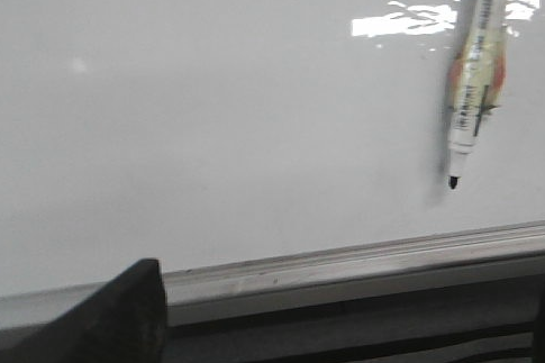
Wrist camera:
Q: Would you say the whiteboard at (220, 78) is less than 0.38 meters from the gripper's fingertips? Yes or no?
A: Yes.
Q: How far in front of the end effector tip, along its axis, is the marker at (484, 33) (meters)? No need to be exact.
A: 0.19 meters.
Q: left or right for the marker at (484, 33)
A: Right.
